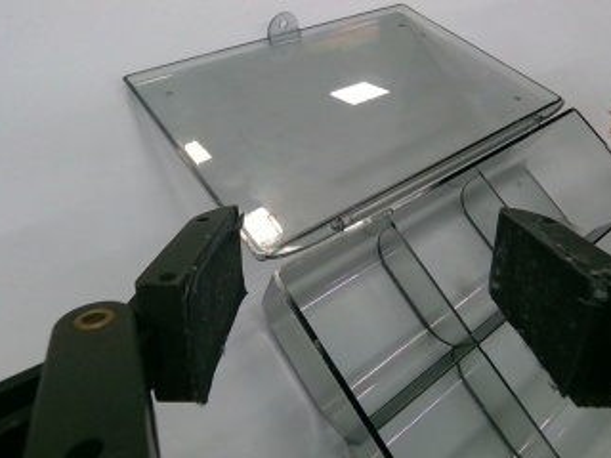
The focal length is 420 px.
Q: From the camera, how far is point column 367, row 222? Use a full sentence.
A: Point column 367, row 222 has a depth from the camera of 152 mm.
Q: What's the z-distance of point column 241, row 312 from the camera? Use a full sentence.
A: The distance from the camera to point column 241, row 312 comes out to 170 mm.
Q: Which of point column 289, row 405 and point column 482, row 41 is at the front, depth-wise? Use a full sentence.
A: Out of point column 289, row 405 and point column 482, row 41, closest to the camera is point column 289, row 405.
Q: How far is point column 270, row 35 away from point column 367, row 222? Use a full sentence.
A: The distance separating point column 270, row 35 and point column 367, row 222 is roughly 141 mm.
